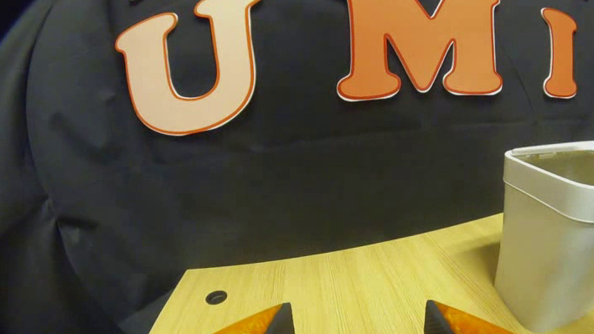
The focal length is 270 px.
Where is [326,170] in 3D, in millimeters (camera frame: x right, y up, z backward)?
(57, -7, -520)

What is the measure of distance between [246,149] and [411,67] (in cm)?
35.1

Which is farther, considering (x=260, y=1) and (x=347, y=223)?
(x=347, y=223)

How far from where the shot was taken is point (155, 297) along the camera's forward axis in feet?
1.888

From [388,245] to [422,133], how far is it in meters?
0.316

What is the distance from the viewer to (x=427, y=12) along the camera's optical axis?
0.390 meters

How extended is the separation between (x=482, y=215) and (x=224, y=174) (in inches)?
24.45

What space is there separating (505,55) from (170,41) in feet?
2.252

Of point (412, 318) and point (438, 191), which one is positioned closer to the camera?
point (412, 318)

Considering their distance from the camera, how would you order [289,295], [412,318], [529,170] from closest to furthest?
[529,170] < [412,318] < [289,295]

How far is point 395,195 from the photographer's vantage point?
0.524 metres

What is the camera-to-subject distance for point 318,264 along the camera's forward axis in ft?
1.895

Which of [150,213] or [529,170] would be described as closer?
[529,170]

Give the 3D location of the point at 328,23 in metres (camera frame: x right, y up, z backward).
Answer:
(0.040, 0.288, -0.411)

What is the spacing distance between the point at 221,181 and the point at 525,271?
1.850 feet

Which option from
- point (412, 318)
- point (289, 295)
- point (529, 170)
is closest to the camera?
point (529, 170)

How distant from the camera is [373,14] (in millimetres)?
398

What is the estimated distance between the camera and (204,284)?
56.7cm

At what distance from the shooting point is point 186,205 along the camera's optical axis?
54.8 cm

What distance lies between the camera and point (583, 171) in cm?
26.8

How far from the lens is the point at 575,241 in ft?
0.533

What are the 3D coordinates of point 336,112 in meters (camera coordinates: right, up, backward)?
(0.068, 0.112, -0.473)

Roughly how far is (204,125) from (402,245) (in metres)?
0.530
